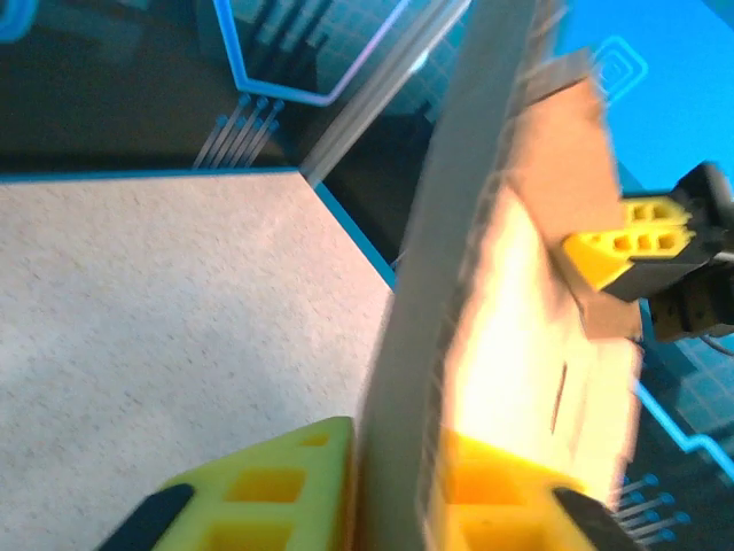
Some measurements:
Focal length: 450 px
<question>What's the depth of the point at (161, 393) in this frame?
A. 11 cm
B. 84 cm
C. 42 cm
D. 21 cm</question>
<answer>C</answer>
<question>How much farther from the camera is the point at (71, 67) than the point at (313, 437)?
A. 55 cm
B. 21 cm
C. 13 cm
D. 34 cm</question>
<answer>D</answer>
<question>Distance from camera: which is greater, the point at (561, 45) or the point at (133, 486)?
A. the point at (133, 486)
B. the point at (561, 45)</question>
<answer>B</answer>
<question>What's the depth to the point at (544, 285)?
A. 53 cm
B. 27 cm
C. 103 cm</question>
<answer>B</answer>
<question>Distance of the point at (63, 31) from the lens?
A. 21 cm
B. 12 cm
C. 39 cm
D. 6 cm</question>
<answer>C</answer>
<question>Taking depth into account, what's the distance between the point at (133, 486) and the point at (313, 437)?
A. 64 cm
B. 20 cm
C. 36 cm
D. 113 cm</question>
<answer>C</answer>
